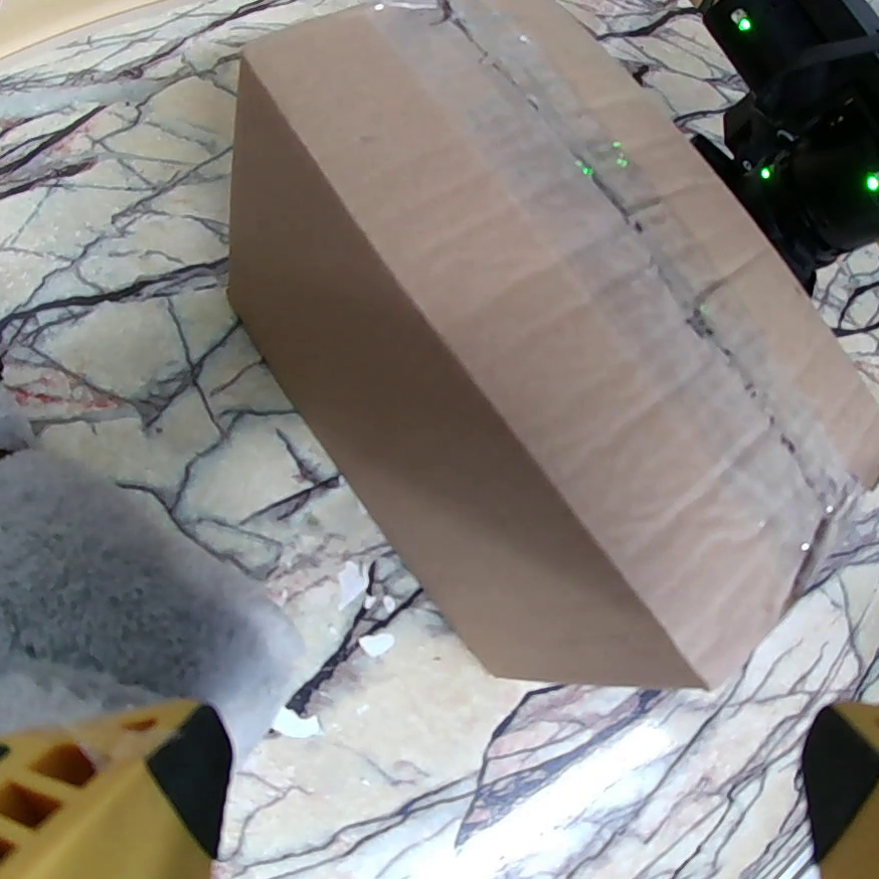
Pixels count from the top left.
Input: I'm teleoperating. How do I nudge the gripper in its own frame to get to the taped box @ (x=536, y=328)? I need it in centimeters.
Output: It's 1.4 cm to the right, 2.5 cm up and 10.2 cm forward.
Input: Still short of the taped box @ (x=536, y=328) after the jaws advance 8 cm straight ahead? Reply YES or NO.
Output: YES
